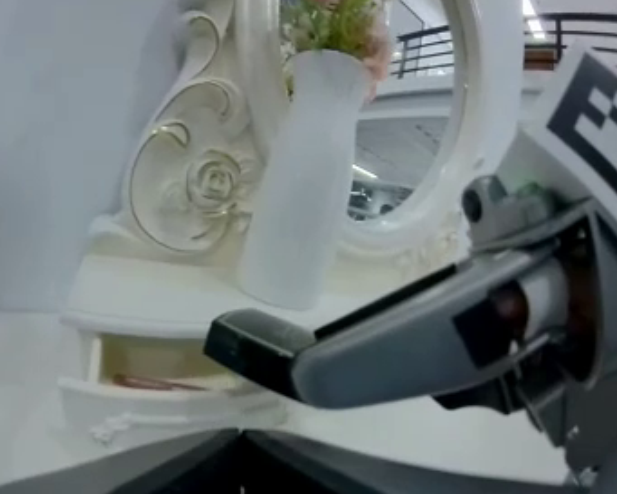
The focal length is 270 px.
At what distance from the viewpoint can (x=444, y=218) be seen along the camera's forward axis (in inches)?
22.08

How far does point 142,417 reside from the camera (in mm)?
108

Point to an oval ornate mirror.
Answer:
[418, 49]

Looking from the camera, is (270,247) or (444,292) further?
(270,247)

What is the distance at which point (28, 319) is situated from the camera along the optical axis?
0.20 metres

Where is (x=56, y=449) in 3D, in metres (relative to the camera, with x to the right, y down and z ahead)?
(-0.163, 0.134, 0.100)

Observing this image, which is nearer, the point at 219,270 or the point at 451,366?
the point at 451,366

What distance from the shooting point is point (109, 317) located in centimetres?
13.9

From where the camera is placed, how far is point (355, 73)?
0.783 ft

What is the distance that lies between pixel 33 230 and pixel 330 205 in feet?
1.03

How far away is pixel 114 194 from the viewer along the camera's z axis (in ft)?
0.81

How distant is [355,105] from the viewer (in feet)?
0.83

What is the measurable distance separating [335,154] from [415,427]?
0.30 metres

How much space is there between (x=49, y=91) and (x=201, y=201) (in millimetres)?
206

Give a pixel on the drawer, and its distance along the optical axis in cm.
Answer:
(170,368), 20.3 cm

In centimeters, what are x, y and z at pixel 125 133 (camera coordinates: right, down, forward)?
(-18.5, -13.1, 24.4)

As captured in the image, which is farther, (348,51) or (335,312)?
(335,312)

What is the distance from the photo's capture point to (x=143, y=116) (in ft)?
0.82

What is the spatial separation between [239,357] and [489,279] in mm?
99
